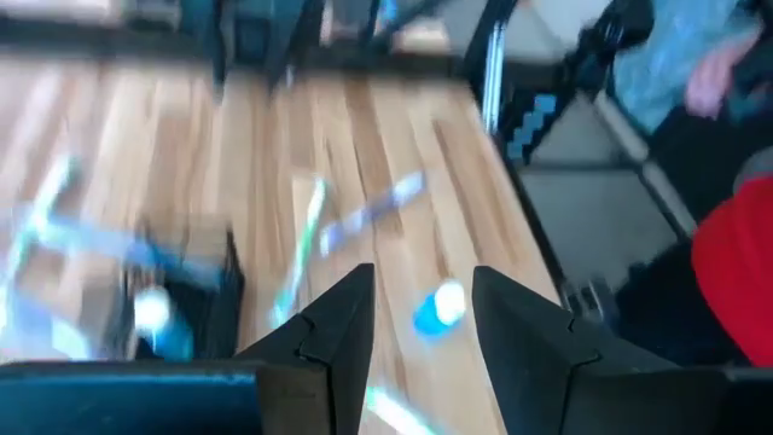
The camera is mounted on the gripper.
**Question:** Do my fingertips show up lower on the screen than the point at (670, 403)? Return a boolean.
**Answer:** False.

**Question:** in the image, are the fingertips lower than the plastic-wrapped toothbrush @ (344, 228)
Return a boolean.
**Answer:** True.

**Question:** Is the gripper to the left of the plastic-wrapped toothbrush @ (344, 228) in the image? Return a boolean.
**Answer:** False

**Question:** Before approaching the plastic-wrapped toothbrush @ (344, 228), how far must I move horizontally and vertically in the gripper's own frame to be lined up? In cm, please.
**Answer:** Left by 6 centimetres, then down by 11 centimetres.

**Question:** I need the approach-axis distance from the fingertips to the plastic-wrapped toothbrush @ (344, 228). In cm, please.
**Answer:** ~34 centimetres.

